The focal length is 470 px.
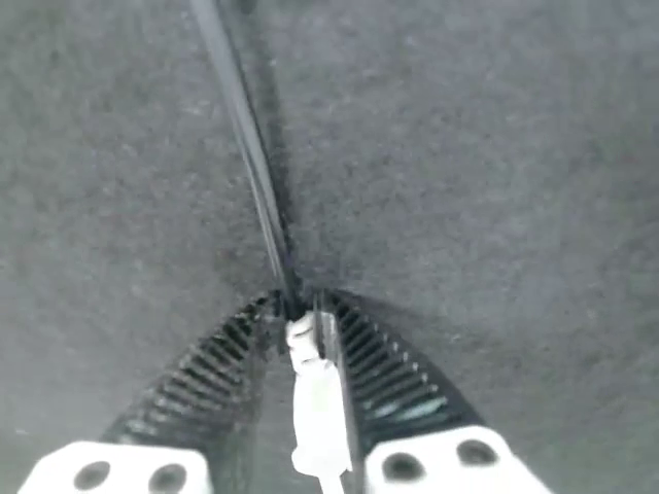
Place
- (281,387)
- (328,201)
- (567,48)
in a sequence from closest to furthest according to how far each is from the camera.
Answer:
(567,48) < (328,201) < (281,387)

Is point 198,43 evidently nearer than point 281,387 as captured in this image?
Yes

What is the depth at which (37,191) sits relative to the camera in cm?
11.4

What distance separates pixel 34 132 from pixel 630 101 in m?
0.123

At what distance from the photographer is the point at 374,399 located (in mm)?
88

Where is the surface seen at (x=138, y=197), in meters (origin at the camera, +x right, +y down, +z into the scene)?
(-0.044, -0.010, 0.111)

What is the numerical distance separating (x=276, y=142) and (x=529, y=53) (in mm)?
51

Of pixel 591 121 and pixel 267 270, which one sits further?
pixel 267 270

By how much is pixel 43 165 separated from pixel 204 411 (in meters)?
0.069

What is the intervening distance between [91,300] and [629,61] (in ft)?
0.444

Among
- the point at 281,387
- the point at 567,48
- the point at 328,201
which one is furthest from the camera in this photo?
the point at 281,387

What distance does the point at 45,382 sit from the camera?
148 millimetres

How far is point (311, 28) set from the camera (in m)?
0.088

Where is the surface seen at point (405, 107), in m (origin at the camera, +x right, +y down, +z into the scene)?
(0.016, -0.026, 0.092)

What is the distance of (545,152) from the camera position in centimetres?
9.3

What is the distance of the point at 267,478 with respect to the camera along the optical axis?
0.156m

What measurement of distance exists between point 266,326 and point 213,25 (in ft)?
0.215

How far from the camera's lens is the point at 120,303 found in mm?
128

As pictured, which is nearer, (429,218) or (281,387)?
(429,218)

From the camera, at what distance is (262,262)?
115mm

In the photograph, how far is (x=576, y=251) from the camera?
0.334 feet

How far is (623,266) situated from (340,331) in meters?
0.063

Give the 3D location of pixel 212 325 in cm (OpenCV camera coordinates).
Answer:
(-3.0, 2.3, 12.7)
